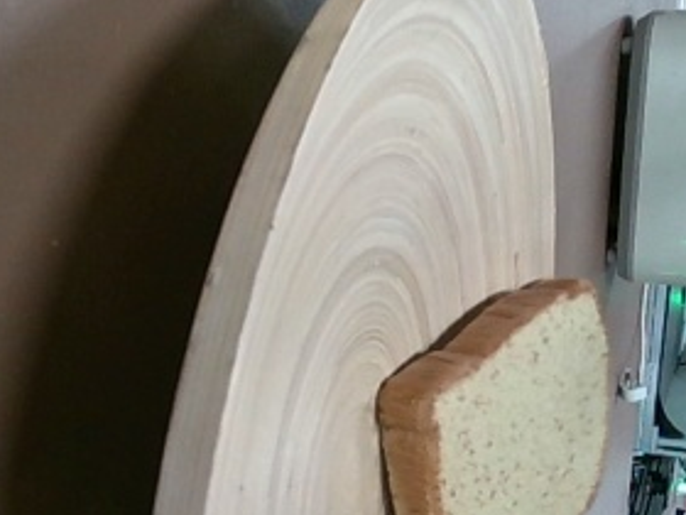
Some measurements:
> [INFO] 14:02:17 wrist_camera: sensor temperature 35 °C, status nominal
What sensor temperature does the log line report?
35 °C
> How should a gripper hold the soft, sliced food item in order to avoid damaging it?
Gently, with light pressure
> i need the depth for the bread @ (505, 472)
about 32.1 cm
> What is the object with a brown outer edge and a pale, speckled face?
It is a slice of bread.
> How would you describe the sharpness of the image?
Somewhat soft and slightly blurry
